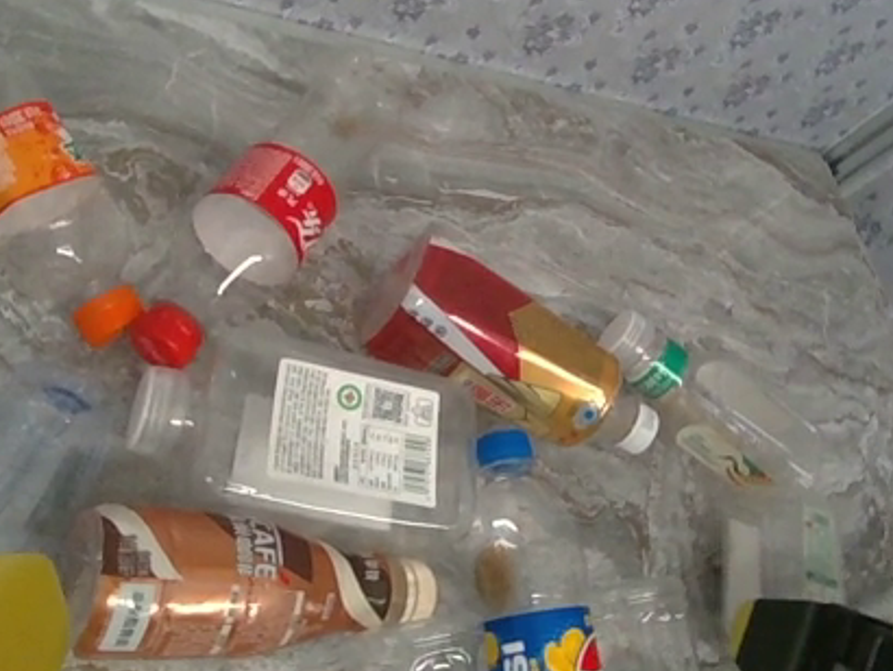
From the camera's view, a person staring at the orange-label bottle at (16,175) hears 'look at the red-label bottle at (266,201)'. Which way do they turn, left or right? Right
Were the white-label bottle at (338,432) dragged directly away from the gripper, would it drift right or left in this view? Left
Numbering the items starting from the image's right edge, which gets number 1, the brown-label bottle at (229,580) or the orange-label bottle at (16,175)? The brown-label bottle
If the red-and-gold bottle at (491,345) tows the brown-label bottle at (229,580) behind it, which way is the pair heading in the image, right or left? Right
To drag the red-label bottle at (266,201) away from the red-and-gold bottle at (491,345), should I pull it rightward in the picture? No
